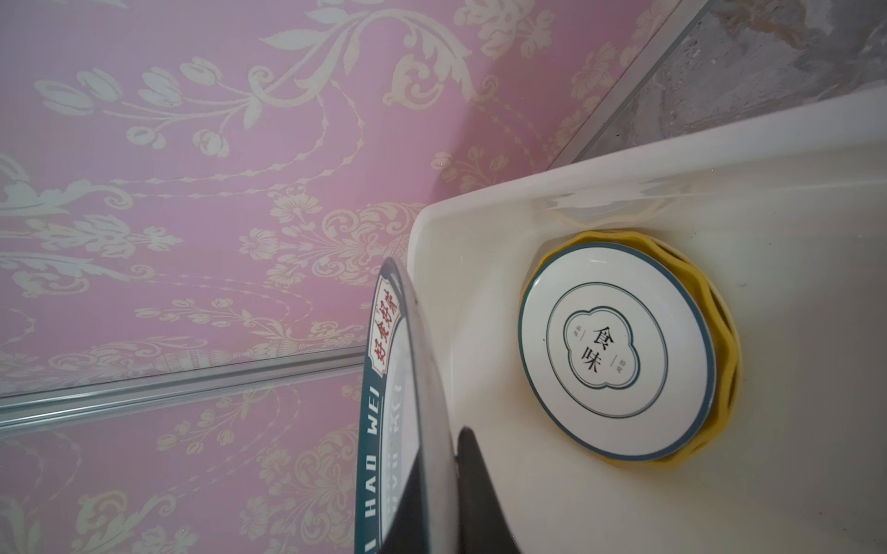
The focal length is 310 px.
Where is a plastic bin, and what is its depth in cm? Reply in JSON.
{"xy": [811, 153], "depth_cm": 9.3}
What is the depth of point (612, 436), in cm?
27.8
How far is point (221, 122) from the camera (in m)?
0.240
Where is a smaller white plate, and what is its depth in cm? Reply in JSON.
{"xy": [617, 352], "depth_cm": 28.2}
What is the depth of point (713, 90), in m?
0.253
